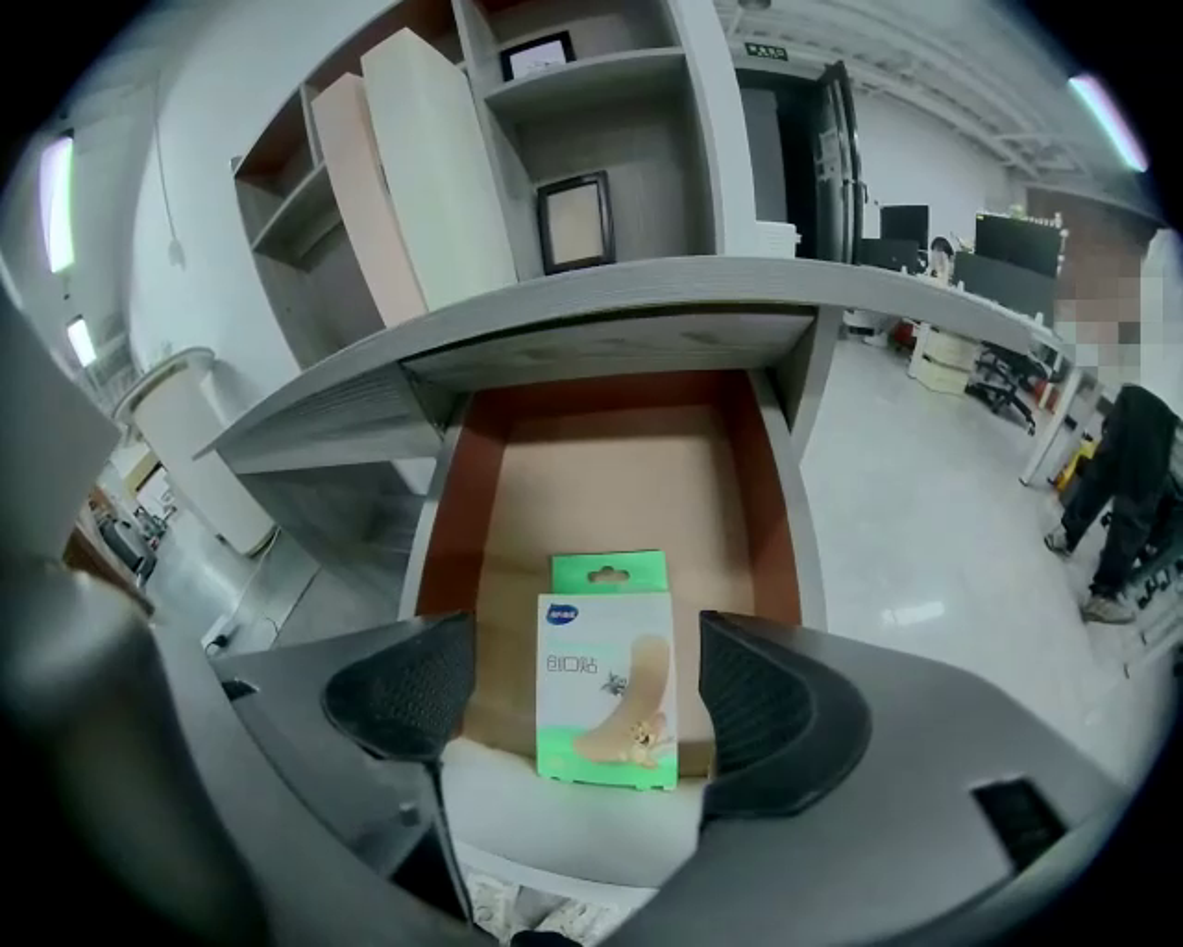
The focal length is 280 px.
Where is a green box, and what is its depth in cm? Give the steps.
Position in the image: (573, 574)
Edges: (551, 573), (666, 573)
Span in the image = 666 - 551 = 115 px
True span: about 7.0 cm
Distance from the camera = focal length * true span / span in the image = 280 * 7.0 / 115 = 17.0 cm
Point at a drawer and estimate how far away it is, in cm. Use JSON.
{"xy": [668, 461], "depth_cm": 18.8}
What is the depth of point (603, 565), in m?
0.17
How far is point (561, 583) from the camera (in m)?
0.17
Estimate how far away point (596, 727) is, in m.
0.11
